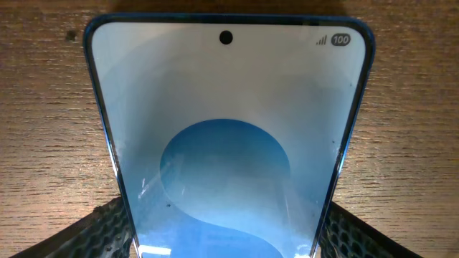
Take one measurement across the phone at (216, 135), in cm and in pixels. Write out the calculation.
True span ≈ 7.5 cm
Edges: (106, 135), (350, 135)
Span in pixels = 350 - 106 = 244 px
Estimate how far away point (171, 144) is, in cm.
7.3
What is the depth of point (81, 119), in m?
0.08
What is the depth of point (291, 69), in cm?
6.0
